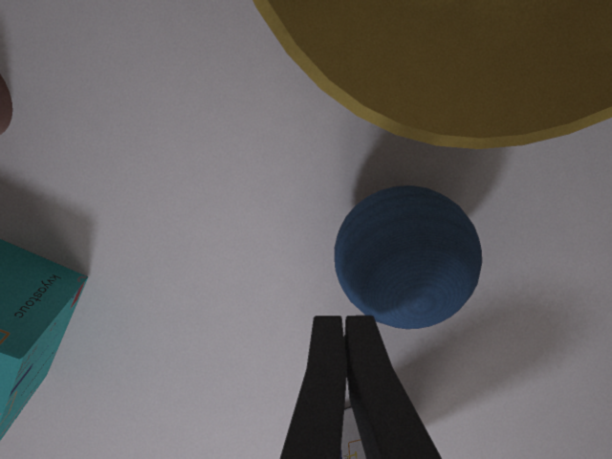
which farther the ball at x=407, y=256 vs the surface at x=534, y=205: The surface at x=534, y=205
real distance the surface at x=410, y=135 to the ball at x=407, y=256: 34mm
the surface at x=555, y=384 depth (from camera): 207mm
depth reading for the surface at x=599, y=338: 187mm
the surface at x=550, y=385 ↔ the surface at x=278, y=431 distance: 160mm
